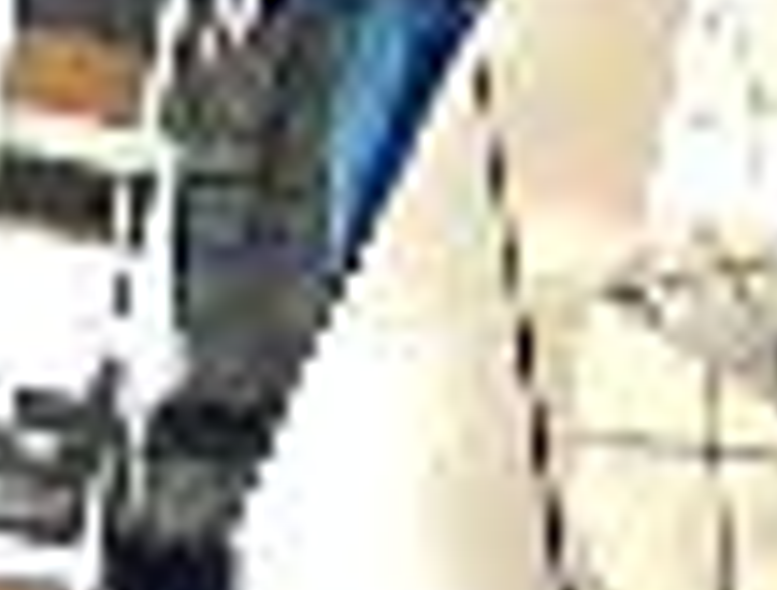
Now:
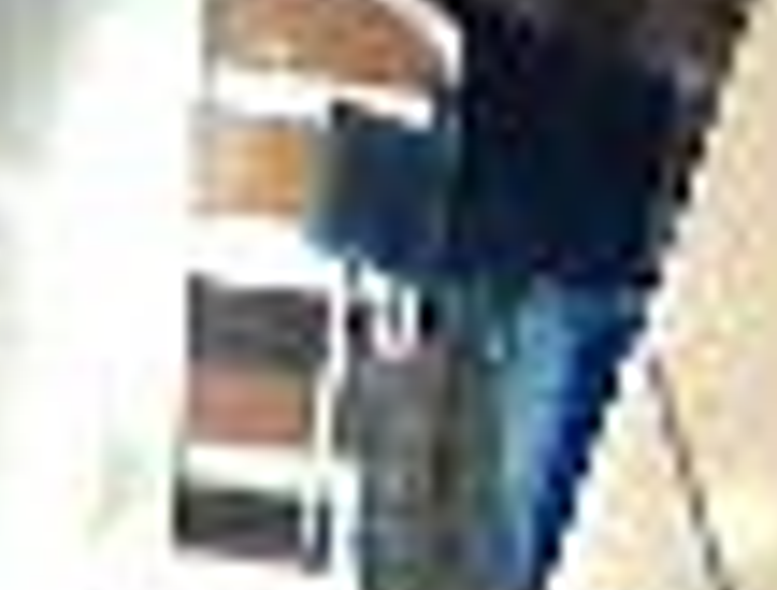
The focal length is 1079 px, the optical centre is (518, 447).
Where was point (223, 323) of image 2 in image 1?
out of view
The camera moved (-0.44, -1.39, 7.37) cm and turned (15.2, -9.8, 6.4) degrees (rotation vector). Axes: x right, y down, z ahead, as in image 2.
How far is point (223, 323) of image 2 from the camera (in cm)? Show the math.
Same point in image 1: out of view, so can't triangulate
Estimated depth ≈ 568.5 cm
